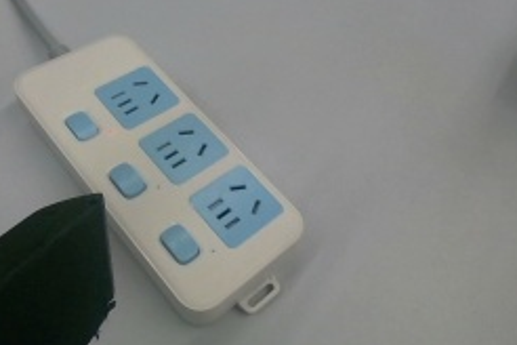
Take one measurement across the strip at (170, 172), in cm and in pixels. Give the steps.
Actual size ≈ 17.4 cm
Edge pixels: (77, 50), (270, 302)
Size in pixels = sqrt((270 - 77)^2 + (302 - 50)^2) = 317 px
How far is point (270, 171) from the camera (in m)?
0.268
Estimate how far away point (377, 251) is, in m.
0.252
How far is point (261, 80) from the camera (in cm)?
30.4
